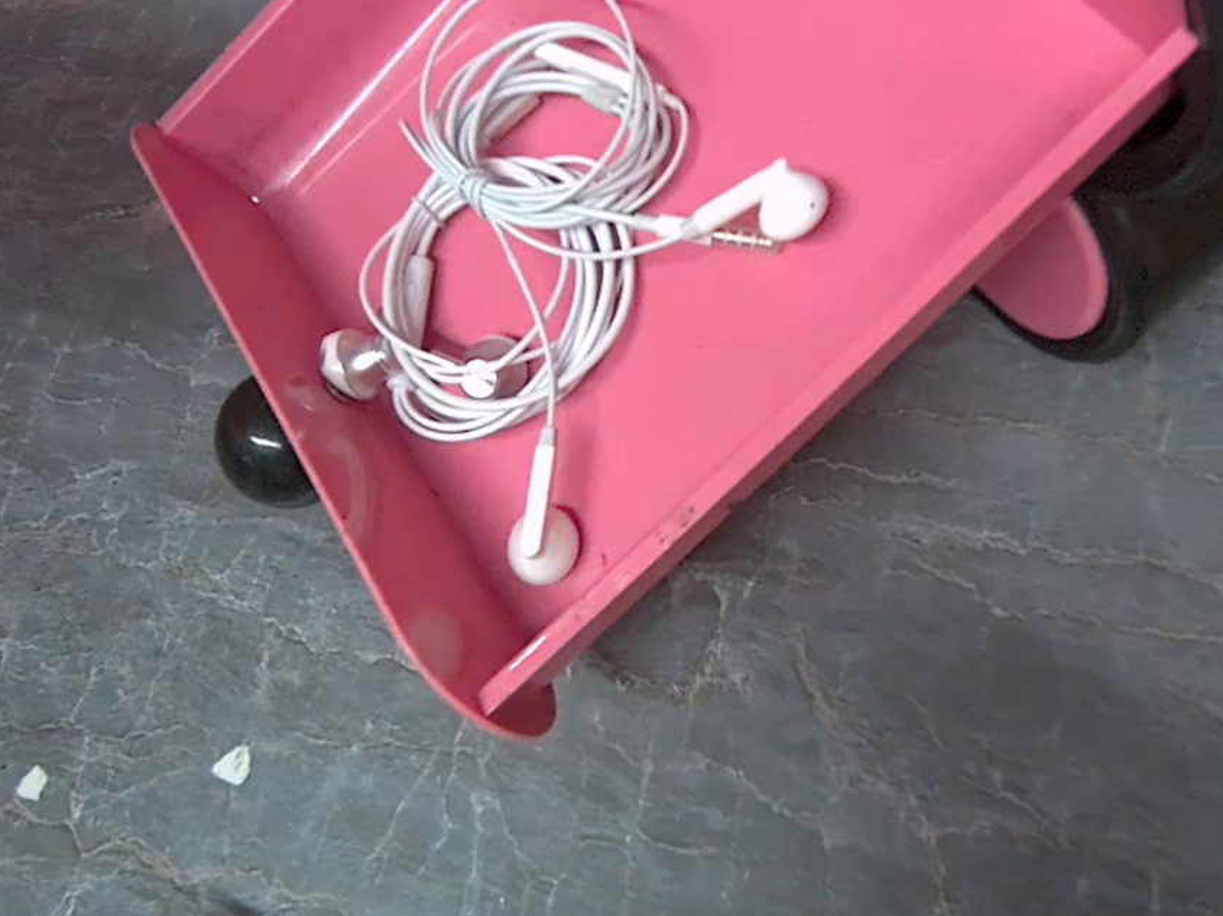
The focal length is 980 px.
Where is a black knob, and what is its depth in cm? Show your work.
Pixel: (260, 460)
Edge pixels: (224, 399), (282, 504)
Apparent span = √((282 − 224)² + (504 − 399)²) = 120 px
Real span ≈ 2.5 cm
Depth = focal length × real span ÷ apparent span = 980 × 2.5 ÷ 120 = 20.4 cm
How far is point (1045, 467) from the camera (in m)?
0.250
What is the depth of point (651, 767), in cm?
22.5
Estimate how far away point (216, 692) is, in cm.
23.8
